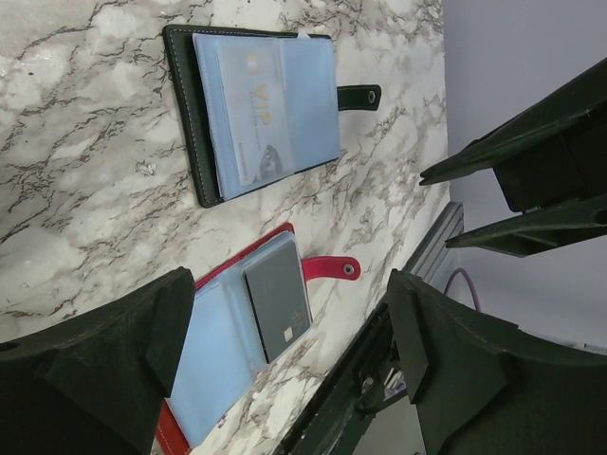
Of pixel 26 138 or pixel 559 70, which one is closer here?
pixel 26 138

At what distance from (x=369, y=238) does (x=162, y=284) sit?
1.077ft

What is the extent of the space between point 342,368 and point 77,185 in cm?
33.5

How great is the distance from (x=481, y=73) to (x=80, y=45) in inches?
21.56

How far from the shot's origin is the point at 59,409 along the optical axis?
0.069 metres

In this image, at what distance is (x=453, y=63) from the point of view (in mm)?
556

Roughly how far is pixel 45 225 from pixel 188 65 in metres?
0.112

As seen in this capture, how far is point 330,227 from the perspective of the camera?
35.9 cm

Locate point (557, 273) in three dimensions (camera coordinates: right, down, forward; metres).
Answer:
(0.444, 0.073, 0.653)

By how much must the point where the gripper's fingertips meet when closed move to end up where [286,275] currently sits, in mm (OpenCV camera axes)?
(-9, 15, 144)

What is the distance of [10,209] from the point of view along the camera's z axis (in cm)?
15.7

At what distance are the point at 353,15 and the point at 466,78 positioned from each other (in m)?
0.299

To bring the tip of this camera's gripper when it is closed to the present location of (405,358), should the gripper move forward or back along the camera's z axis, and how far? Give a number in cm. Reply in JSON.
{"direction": "back", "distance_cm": 2.1}

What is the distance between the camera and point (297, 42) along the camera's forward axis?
0.271 metres

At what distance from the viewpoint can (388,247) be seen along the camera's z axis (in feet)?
1.554

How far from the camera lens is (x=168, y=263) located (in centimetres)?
22.3

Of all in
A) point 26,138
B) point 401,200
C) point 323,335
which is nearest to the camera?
point 26,138

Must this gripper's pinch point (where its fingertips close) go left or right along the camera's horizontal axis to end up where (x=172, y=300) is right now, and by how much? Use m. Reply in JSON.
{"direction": "left", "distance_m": 0.039}

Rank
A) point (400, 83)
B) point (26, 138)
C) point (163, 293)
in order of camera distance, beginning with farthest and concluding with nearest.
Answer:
point (400, 83), point (26, 138), point (163, 293)

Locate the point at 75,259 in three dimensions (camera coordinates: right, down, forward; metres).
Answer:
(-0.114, 0.013, 0.181)

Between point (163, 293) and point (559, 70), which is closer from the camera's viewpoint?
point (163, 293)

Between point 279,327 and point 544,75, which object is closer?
point 279,327

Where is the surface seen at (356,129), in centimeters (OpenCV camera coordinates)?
(4.9, -10.3, 37.2)

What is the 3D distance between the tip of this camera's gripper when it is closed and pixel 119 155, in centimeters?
11.5

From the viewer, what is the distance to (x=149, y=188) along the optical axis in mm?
206

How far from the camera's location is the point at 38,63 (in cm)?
15.8
